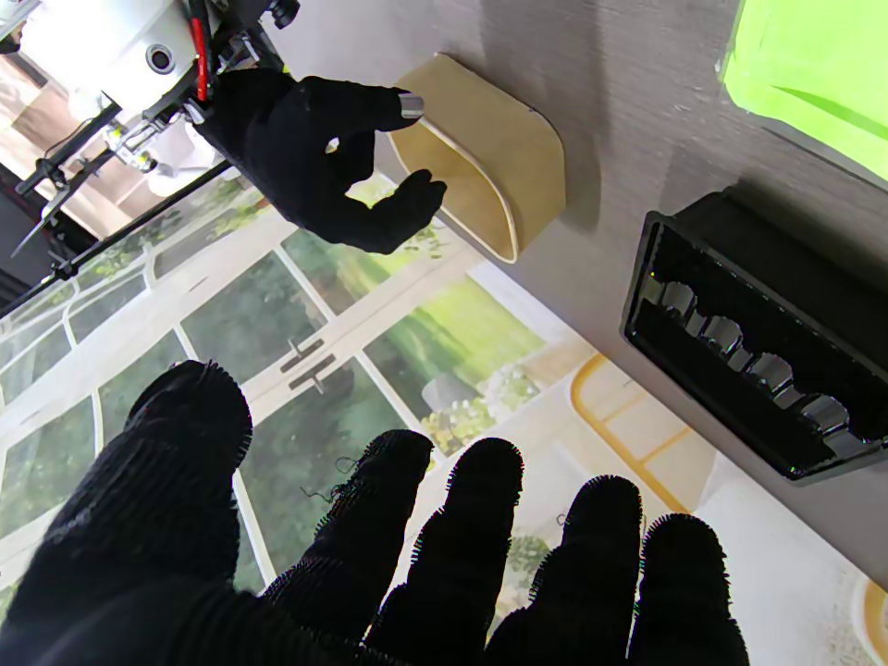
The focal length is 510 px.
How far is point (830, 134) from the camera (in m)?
0.164
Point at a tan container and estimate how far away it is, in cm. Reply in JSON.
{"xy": [482, 140], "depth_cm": 33.3}
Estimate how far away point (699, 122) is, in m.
0.234
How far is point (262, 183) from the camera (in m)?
0.297
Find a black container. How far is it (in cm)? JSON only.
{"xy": [823, 373], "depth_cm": 23.4}
